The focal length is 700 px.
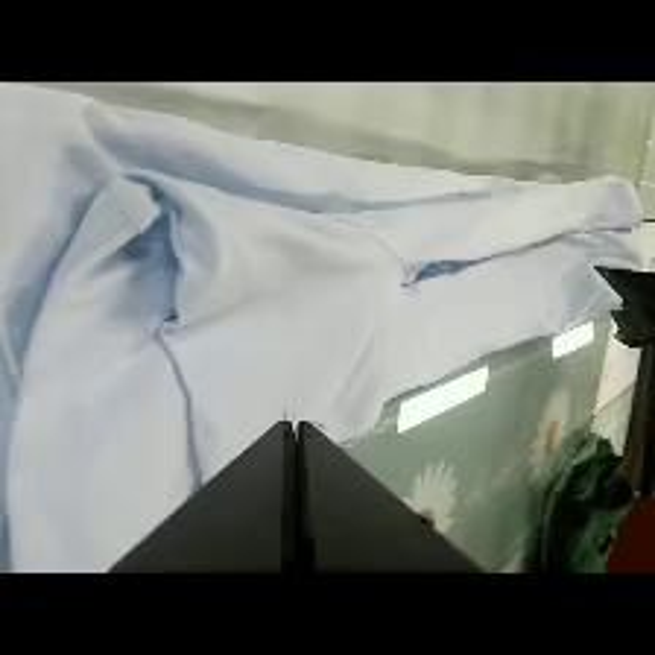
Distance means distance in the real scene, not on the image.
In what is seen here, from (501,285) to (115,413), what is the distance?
383 mm

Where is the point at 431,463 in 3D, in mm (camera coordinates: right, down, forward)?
(96, 95, 535)

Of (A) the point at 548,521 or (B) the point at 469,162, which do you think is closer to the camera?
(B) the point at 469,162

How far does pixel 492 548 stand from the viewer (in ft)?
2.249

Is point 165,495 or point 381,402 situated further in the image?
point 381,402

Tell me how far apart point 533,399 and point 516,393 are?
0.054m

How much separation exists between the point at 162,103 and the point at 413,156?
0.198 metres

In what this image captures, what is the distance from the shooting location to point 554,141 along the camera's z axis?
0.607 meters

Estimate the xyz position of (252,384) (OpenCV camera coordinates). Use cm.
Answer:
(-2.6, 2.2, 34.3)

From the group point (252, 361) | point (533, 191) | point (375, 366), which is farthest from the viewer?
point (533, 191)

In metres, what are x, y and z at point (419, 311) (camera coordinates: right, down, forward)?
(0.077, -0.018, 0.472)

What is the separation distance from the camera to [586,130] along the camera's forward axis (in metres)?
0.663

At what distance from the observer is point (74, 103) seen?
0.793ft

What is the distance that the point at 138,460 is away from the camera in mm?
294

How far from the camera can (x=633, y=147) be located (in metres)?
0.807

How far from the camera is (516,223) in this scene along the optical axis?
1.829 ft

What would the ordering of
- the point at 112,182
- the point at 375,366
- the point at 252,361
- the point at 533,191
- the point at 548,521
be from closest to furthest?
the point at 112,182
the point at 252,361
the point at 375,366
the point at 533,191
the point at 548,521

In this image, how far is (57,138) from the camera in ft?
0.785

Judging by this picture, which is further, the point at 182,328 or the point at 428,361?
the point at 428,361

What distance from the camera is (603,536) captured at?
2.743 feet

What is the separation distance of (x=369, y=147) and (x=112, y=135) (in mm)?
171

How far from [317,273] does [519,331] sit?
12.22 inches

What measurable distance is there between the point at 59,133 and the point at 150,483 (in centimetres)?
14.7
